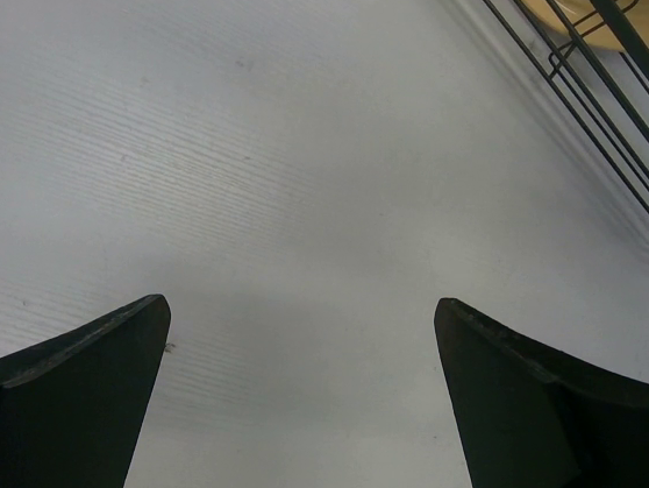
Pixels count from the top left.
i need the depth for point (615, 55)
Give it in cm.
38.0cm

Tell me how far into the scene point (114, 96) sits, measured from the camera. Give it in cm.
26.5cm

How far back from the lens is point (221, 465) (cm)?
29.1cm

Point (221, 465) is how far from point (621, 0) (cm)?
42.7cm

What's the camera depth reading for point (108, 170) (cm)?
26.6cm

